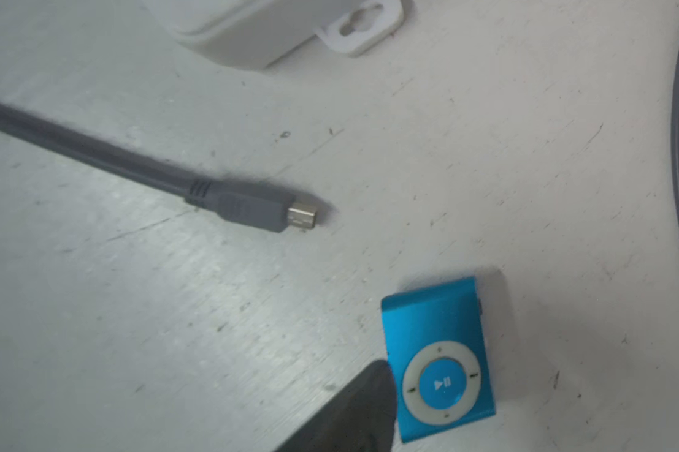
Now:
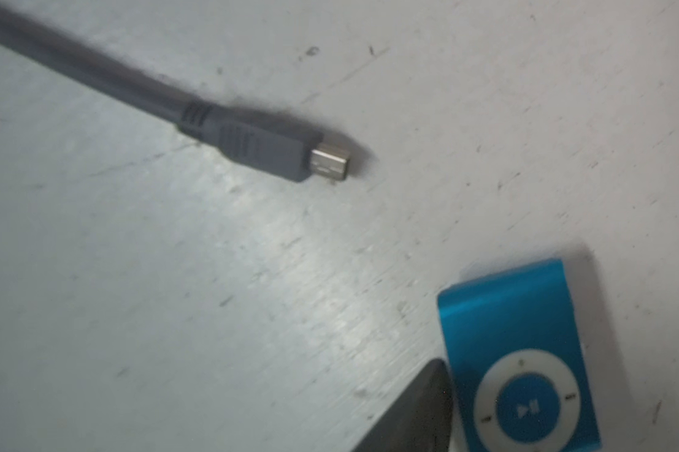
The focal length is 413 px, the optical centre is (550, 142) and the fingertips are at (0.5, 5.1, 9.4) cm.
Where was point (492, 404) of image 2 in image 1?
[416, 379]
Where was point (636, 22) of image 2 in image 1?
[527, 99]
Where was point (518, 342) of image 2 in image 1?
[438, 336]
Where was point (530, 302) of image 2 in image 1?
[449, 306]
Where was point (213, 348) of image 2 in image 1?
[213, 363]
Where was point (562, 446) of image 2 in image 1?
[466, 411]
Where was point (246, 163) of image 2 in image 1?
[238, 221]
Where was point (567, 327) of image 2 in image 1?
[475, 325]
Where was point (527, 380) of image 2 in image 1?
[443, 362]
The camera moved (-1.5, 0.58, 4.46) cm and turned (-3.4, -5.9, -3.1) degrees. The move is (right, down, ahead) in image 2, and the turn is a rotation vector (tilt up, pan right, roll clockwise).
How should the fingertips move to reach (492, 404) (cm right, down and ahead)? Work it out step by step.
Same point in image 1: (416, 379)
Lens distortion: small
Without the rotation = (416, 379) rotated by (3.4, 5.9, 3.1) degrees = (454, 335)
Disparity in y = 335 - 404 = -69 px
Pixels from centre = 335 - 142 = 193 px
Depth = (focal length * move down - pixels from centre * move ahead) / disparity = (413 * 0.58 - 193 * 4.46) / (-69) = (239.54 - 860.78) / (-69) = -621.24 / (-69) = 9.0 cm
Right of the camera: about -1.3 cm
Down from the camera: about 5.3 cm
Offset = (right, down, depth) - fingertips = (-1.3, 5.3, 9.0) - (0.5, 5.1, 9.4) = (-1.8, 0.2, -0.4) cm
Between the fingers? yes
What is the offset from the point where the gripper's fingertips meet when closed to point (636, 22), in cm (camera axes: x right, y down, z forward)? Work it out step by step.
Same point in image 1: (527, 99)
Lens distortion: small
Without the rotation = (527, 99) rotated by (3.4, 5.9, 3.1) degrees = (573, 74)
Disparity in x = 573 - 636 = -63 px
Pixels from centre = 573 - 550 = 23 px
Depth = (focal length * move right - pixels from centre * move ahead) / disparity = (413 * (-1.5) - 23 * 4.46) / (-63) = (-619.5 - 102.58) / (-63) = -722.08 / (-63) = 11.5 cm
Right of the camera: about 2.4 cm
Down from the camera: about -3.1 cm
Offset = (right, down, depth) - fingertips = (2.4, -3.1, 11.5) - (0.5, 5.1, 9.4) = (1.9, -8.2, 2.1) cm
Between the fingers? no
